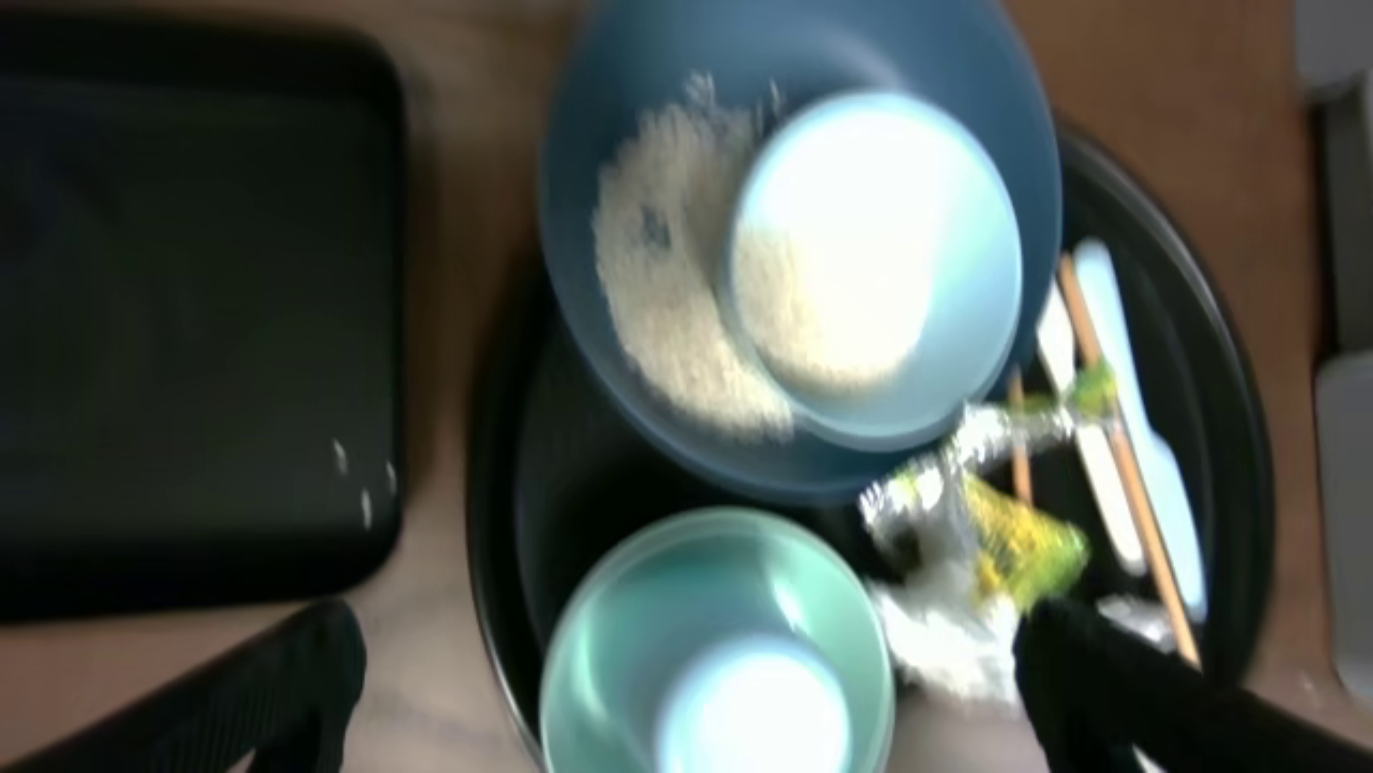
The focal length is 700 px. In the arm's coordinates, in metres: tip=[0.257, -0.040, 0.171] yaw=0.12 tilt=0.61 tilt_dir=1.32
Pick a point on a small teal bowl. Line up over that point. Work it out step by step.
Small teal bowl: at (717, 632)
Where the gripper would land: (572, 523)
Offset right in the image ≈ 0.037 m
Offset up in the image ≈ -0.026 m
Image right, in the arm's axes = (cos(yaw), sin(yaw)) = (cos(0.12), sin(0.12)) = (0.993, 0.120)
Image up, in the arm's axes = (-sin(yaw), cos(yaw)) = (-0.120, 0.993)
Move = offset right × image right + offset up × image up = 0.037 × (0.993, 0.120) + (-0.026) × (-0.120, 0.993) = (0.040, -0.021) m
New position = tip + move = (0.257, -0.040) + (0.040, -0.021) = (0.297, -0.061) m
Distance to move = √(0.040² + (-0.021)²) = 0.045 m
Lined up to begin with (within 0.02 m)? 0.045 ≥ 0.02, so no
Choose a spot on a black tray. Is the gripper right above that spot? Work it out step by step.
Black tray: at (569, 482)
Where the gripper would land: (572, 523)
Offset right in the image ≈ -0.001 m
Offset up in the image ≈ 0.015 m
Image right, in the arm's axes = (cos(yaw), sin(yaw)) = (cos(0.12), sin(0.12)) = (0.993, 0.120)
Image up, in the arm's axes = (-sin(yaw), cos(yaw)) = (-0.120, 0.993)
Move = offset right × image right + offset up × image up = -0.001 × (0.993, 0.120) + 0.015 × (-0.120, 0.993) = (-0.003, 0.015) m
New position = tip + move = (0.257, -0.040) + (-0.003, 0.015) = (0.254, -0.025) m
Distance to move = √((-0.003)² + 0.015²) = 0.015 m
Lined up (within 0.02 m)? 0.015 < 0.02, so yes
